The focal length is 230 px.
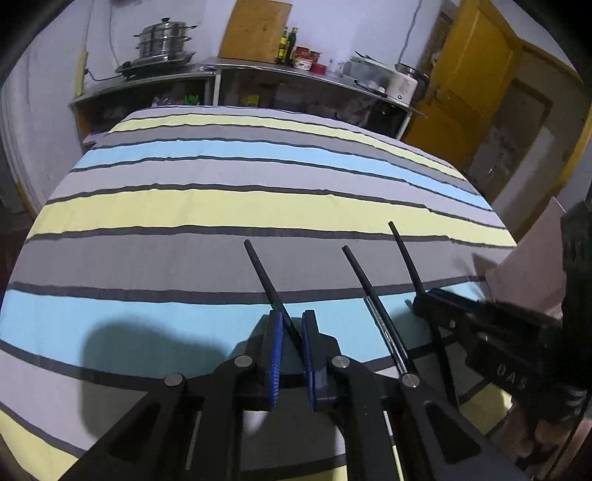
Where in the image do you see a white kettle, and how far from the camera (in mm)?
(403, 86), 813 mm

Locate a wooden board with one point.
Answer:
(255,29)

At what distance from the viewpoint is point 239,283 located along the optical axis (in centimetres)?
13.4

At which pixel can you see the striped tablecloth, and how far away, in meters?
(221,207), 0.169 meters

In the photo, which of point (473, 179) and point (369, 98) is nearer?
point (369, 98)

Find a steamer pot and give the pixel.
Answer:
[164,40]

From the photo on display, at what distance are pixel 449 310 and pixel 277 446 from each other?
13.0 centimetres

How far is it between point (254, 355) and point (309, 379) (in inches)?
0.95

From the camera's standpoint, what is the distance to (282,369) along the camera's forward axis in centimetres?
11.0

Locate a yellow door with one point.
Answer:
(466, 81)

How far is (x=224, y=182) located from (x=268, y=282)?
4.17 inches

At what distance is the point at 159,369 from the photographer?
93 mm

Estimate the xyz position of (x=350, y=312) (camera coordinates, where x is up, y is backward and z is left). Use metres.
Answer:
(-0.035, -0.140, -0.037)

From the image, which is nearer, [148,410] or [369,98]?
[148,410]

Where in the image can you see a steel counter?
(266, 65)

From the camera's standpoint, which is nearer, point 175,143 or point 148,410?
point 148,410

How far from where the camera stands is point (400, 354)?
0.419 ft

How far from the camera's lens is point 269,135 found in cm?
26.7

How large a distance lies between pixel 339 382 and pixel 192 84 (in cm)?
112.2

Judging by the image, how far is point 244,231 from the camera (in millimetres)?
159

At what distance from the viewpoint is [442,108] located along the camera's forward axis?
3.211 ft

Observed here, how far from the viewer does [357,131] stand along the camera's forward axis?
370 mm

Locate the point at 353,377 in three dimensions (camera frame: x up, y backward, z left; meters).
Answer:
(-0.042, -0.070, -0.021)
